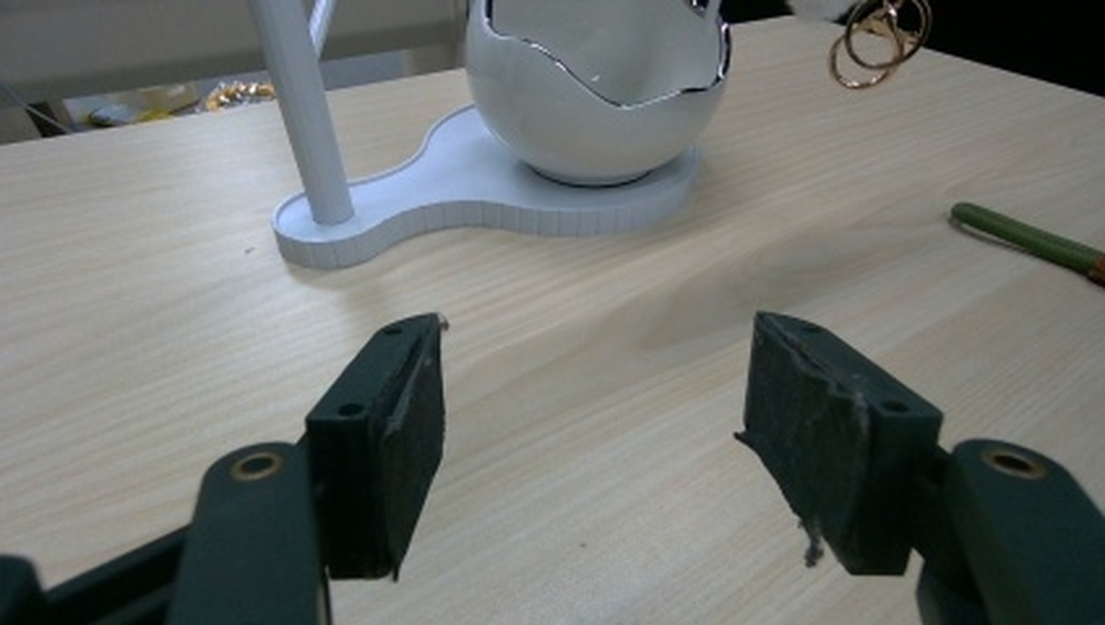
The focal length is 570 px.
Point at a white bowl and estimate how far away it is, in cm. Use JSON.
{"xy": [577, 97], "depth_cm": 24.8}
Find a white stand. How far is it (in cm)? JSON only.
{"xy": [462, 186], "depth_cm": 30.4}
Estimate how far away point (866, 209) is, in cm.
32.3
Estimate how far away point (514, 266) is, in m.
0.274
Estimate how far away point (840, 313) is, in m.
0.252
